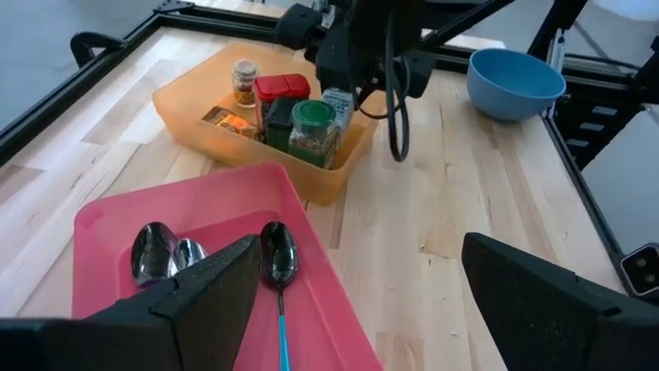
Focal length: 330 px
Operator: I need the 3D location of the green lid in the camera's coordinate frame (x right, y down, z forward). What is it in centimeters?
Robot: (-1.8, -7.5, 33.8)
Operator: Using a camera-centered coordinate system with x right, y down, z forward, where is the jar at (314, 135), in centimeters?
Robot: (-1.8, -5.3, 33.4)
